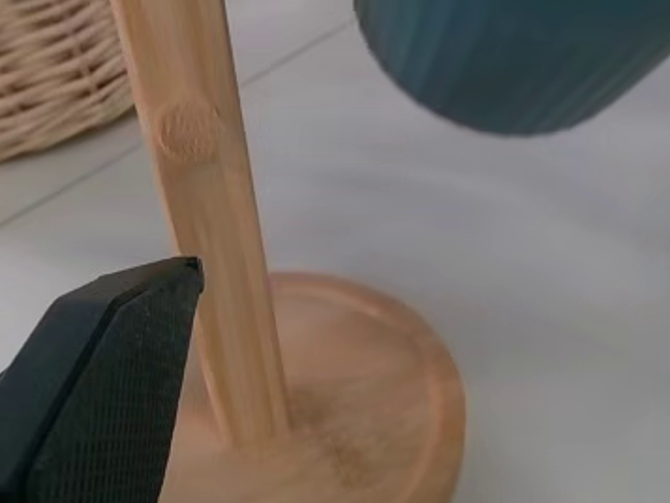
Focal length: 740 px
Say the depth of the surface at (x=115, y=119).
a. 4.8 in
b. 15.7 in
c. 2.7 in
d. 8.7 in
b
Need the farther of the surface at (x=57, y=169) and the surface at (x=166, y=282) from the camera.
a. the surface at (x=57, y=169)
b. the surface at (x=166, y=282)
a
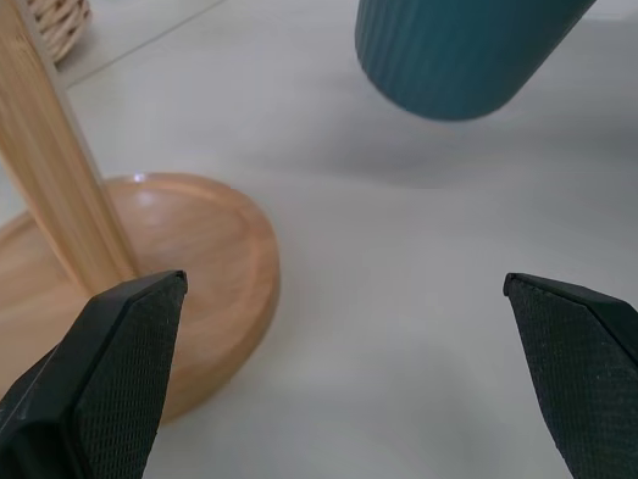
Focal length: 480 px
Say the depth of the surface at (x=615, y=319).
a. 2.9 in
b. 10.9 in
c. 5.6 in
a
Need the farther of the surface at (x=214, y=14) and the surface at (x=214, y=300) from the camera.
a. the surface at (x=214, y=14)
b. the surface at (x=214, y=300)
a
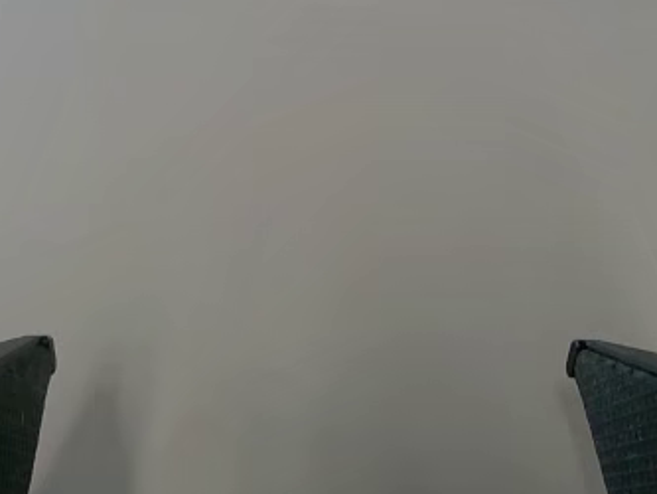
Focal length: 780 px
Say the depth of the surface at (x=141, y=427).
a. 10.1 in
b. 4.5 in
c. 6.8 in
b
Need the farther of the surface at (x=133, y=406) and the surface at (x=36, y=340) from the camera.
a. the surface at (x=133, y=406)
b. the surface at (x=36, y=340)
a
